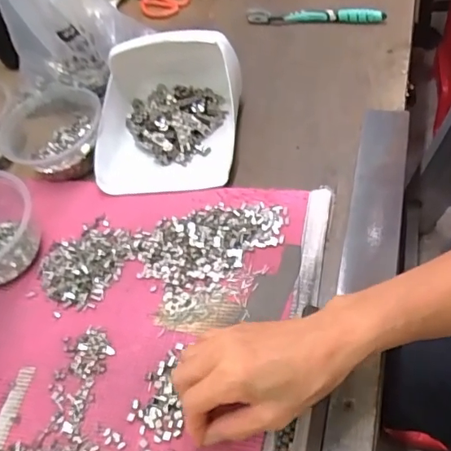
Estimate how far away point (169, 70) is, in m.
0.505
